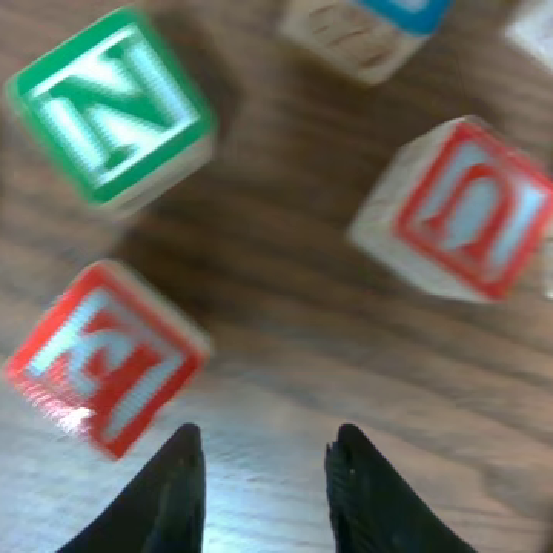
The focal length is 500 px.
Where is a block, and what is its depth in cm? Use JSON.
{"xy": [108, 105], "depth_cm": 9.7}
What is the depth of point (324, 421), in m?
0.135
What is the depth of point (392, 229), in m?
0.104
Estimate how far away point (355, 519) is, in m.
0.064
